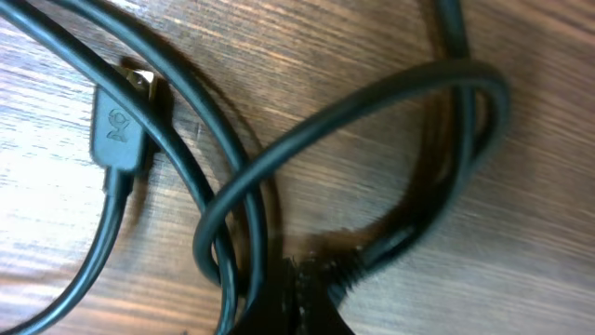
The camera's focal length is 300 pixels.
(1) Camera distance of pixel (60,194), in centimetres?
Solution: 9.3 cm
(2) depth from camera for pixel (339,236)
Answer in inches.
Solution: 4.3 in
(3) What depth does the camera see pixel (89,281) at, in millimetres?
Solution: 99 mm
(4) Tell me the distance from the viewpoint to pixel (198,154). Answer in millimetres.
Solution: 91 mm
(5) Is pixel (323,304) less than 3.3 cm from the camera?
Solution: No
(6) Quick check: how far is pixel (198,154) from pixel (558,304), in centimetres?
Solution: 16.9 cm
